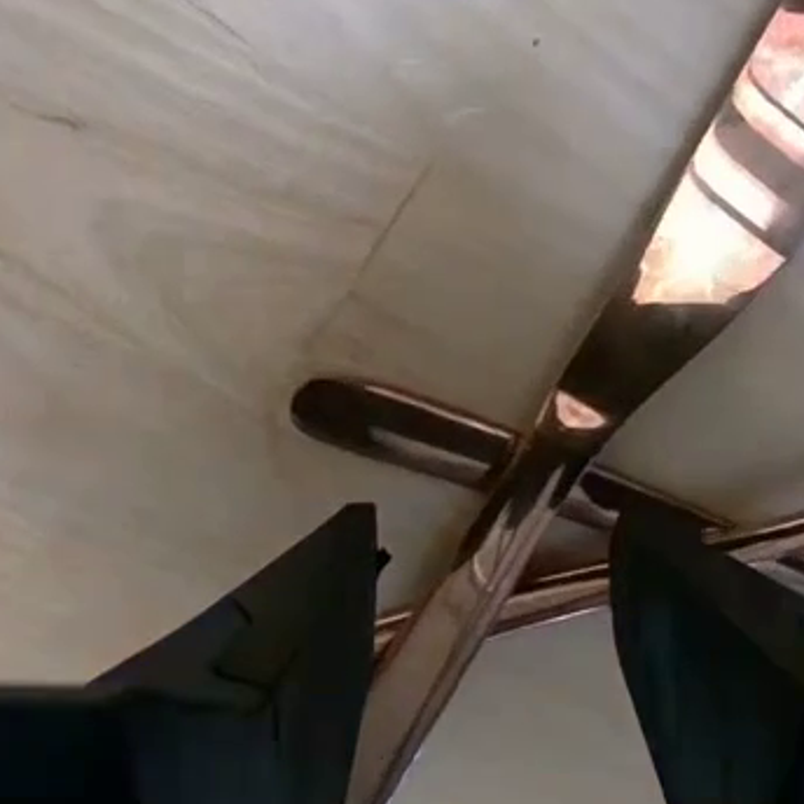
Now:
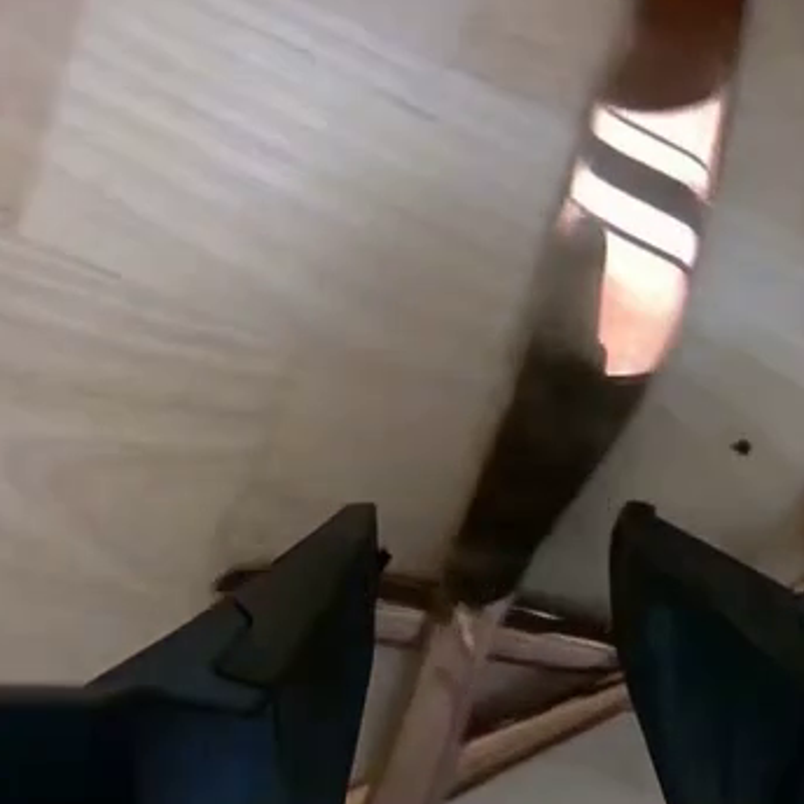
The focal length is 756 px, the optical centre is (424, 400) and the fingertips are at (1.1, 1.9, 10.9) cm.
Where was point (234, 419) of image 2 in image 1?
[347, 224]
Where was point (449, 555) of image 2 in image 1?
[537, 407]
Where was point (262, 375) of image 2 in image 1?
[386, 182]
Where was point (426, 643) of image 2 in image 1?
[491, 491]
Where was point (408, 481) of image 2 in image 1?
[514, 318]
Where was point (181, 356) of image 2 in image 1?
[302, 145]
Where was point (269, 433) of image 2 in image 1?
[381, 246]
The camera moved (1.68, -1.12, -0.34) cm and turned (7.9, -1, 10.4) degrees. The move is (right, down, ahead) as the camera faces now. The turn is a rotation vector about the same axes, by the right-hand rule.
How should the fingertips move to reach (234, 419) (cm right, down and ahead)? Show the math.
Match in image 1: (347, 224)
Lens distortion: small
Without the rotation = (347, 224) rotated by (-7.9, 1, -10.4) degrees = (341, 346)
Parallax in x = 341 - 234 = 107 px
Pixels from centre = 341 - 424 = -83 px
Depth = (focal length * move right - pixels from centre * move ahead) / parallax = (756 * 1.68 - (-83) * (-0.34)) / 107 = (1270.08 - 28.22) / 107 = 1241.86 / 107 = 11.6 cm
Right of the camera = (x - centre x) * depth / focal length = (234 - 424) * 11.6 / 756 = -2.9 cm
Down from the camera = (y - centre y) * depth / focal length = (419 - 400) * 11.6 / 756 = 0.3 cm
Offset = (right, down, depth) - fingertips = (-2.9, 0.3, 11.6) - (1.1, 1.9, 10.9) = (-4.0, -1.6, 0.7) cm
Between the fingers? maybe
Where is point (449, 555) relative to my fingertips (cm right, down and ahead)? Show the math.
Match in image 1: (537, 407)
Lens distortion: small
Without the rotation = (537, 407) rotated by (-7.9, 1, -10.4) degrees = (560, 490)
Parallax in x = 560 - 449 = 111 px
Pixels from centre = 560 - 424 = 136 px
Depth = (focal length * move right - pixels from centre * move ahead) / parallax = (756 * 1.68 - 136 * (-0.34)) / 111 = (1270.08 - (-46.24)) / 111 = 1316.32 / 111 = 11.9 cm
Right of the camera = (x - centre x) * depth / focal length = (449 - 424) * 11.9 / 756 = 0.4 cm
Down from the camera = (y - centre y) * depth / focal length = (555 - 400) * 11.9 / 756 = 2.4 cm
Offset = (right, down, depth) - fingertips = (0.4, 2.4, 11.9) - (1.1, 1.9, 10.9) = (-0.7, 0.5, 1.0) cm
Between the fingers? maybe
